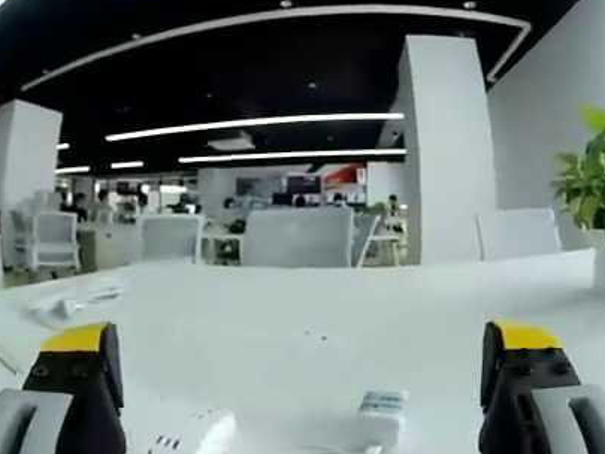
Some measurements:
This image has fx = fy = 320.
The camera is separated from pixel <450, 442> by 0.188 metres.
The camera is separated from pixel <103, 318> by 0.445 metres.
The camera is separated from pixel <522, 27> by 1.839 metres.
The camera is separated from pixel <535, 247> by 0.977 metres.
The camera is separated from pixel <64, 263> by 2.357 metres.
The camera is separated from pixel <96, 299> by 0.491 metres.
